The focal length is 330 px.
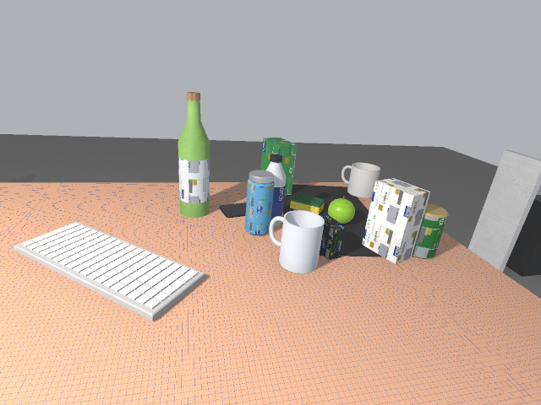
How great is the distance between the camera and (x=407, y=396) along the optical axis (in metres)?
0.420

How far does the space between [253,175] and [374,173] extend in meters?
0.480

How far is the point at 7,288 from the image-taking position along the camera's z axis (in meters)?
0.540

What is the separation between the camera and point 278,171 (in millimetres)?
780

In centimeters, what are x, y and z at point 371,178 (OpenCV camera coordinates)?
(31.9, -7.6, 103.5)

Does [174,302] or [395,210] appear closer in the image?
[174,302]

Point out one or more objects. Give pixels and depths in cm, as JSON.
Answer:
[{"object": "can", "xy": [430, 232], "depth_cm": 70.8}, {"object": "sponge", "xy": [307, 203], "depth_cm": 90.5}, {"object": "mug", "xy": [362, 179], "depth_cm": 103.9}, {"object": "bottle", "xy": [193, 163], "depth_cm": 77.7}]

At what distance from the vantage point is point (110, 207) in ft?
2.775

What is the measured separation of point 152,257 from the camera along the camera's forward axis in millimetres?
627

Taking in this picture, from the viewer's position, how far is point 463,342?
0.515 meters

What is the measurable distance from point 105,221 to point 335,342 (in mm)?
591

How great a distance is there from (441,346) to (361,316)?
0.123 m

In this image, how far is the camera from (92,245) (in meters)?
0.651

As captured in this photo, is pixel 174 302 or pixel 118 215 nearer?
pixel 174 302

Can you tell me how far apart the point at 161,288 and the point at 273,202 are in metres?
0.347

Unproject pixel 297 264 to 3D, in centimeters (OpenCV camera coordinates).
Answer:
(5.4, 12.1, 64.0)

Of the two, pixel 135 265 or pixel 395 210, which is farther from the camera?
pixel 395 210

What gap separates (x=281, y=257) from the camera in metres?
0.665
